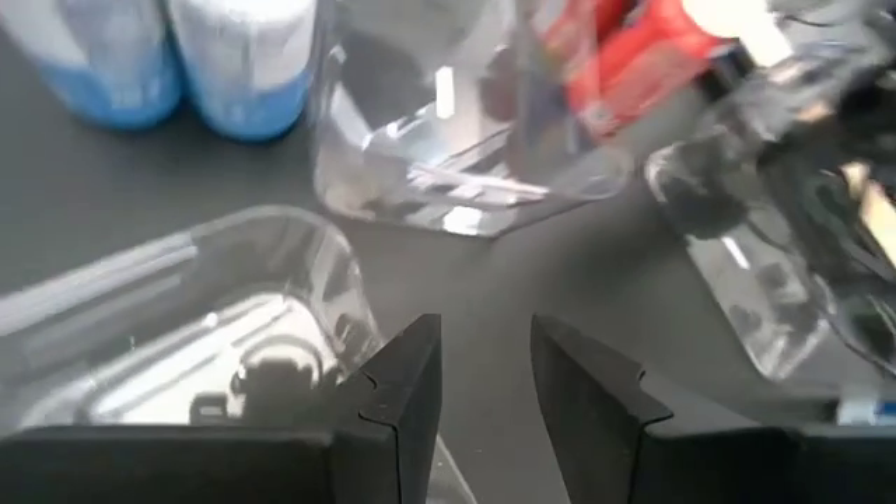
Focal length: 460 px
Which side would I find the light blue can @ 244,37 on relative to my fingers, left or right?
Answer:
The light blue can @ 244,37? left.
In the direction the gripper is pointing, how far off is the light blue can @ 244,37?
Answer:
Looks like 11.7 centimetres.
